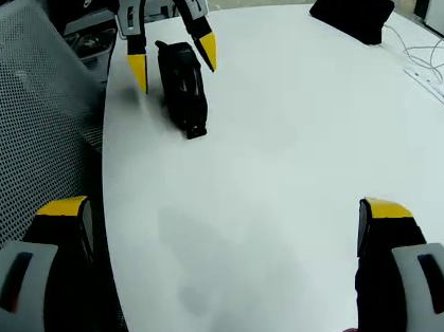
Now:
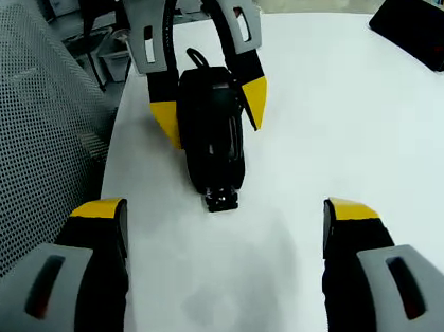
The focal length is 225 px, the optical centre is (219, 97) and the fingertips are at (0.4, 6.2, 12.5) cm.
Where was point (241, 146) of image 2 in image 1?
[202, 91]
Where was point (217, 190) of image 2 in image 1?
[190, 122]
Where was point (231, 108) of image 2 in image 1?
[193, 63]
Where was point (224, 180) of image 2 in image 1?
[193, 110]
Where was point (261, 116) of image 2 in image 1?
[215, 60]
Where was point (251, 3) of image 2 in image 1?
out of view
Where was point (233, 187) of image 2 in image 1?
[202, 118]
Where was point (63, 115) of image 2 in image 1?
[61, 101]
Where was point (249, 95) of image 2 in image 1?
[204, 44]
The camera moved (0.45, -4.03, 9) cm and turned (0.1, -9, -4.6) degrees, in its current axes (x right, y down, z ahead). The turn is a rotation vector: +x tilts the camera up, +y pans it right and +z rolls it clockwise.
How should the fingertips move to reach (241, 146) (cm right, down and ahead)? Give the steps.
Same point in image 1: (202, 91)
Lens distortion: small
Without the rotation = (202, 91) rotated by (-0.1, 9, 4.6) degrees = (238, 91)
Parallax in y = 91 - 146 = -55 px
Pixels from centre = 91 - 97 = -6 px
Depth = (focal length * move down - pixels from centre * move ahead) / parallax = (225 * (-4.03) - (-6) * 9) / (-55) = (-906.75 - (-54)) / (-55) = -852.75 / (-55) = 15.5 cm
Right of the camera = (x - centre x) * depth / focal length = (241 - 219) * 15.5 / 225 = 1.5 cm
Down from the camera = (y - centre y) * depth / focal length = (146 - 97) * 15.5 / 225 = 3.4 cm
From the fingertips = (right, down, depth) - fingertips = (1.5, 3.4, 15.5) - (0.4, 6.2, 12.5) = (1.1, -2.8, 3.0) cm
If I closed now, would that point be between the fingertips? no
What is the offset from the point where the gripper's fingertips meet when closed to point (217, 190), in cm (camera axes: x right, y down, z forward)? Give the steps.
Same point in image 1: (190, 122)
Lens distortion: small
Without the rotation = (190, 122) rotated by (-0.1, 9, 4.6) degrees = (224, 121)
Parallax in y = 121 - 190 = -69 px
Pixels from centre = 121 - 97 = 24 px
Depth = (focal length * move down - pixels from centre * move ahead) / parallax = (225 * (-4.03) - 24 * 9) / (-69) = (-906.75 - 216) / (-69) = -1122.75 / (-69) = 16.3 cm
Right of the camera ~ -0.2 cm
Down from the camera ~ 7.2 cm
From the fingertips = (right, down, depth) - fingertips = (-0.2, 7.2, 16.3) - (0.4, 6.2, 12.5) = (-0.6, 1.0, 3.8) cm
If I closed now, would that point be between the fingertips? no
